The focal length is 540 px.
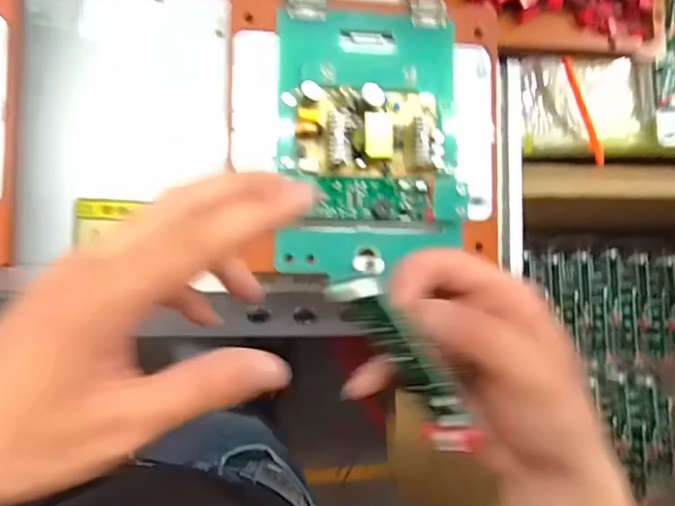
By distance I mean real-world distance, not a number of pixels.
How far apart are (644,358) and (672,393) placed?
62 mm

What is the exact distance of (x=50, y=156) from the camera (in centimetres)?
43.3

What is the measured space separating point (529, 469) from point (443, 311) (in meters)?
0.10

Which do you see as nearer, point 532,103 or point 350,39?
point 350,39

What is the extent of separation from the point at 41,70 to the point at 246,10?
0.18 m

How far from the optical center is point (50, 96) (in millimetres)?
426

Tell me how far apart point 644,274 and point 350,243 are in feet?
1.96

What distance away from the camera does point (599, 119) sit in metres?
0.70

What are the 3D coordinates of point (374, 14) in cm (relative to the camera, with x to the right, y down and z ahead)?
(2.6, -17.1, 38.7)

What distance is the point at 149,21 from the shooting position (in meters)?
0.43

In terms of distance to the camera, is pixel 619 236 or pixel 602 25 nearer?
pixel 602 25

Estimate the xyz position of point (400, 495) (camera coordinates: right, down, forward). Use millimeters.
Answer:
(150, 592, 1319)

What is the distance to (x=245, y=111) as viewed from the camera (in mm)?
373

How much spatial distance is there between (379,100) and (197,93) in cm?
18.3

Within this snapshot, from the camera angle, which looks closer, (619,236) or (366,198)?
(366,198)

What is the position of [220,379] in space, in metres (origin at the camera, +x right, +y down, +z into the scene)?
(-0.043, 0.046, 0.194)

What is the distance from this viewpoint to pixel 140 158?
1.515 ft

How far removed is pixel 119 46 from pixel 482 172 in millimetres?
308

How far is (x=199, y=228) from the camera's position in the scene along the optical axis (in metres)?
0.19

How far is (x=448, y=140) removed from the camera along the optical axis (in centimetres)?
38.8

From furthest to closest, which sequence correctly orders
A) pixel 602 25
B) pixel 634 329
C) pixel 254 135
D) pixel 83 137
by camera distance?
pixel 634 329
pixel 602 25
pixel 83 137
pixel 254 135

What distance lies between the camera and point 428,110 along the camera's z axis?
0.39 meters

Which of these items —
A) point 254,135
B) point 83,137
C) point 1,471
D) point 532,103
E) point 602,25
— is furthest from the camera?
point 532,103
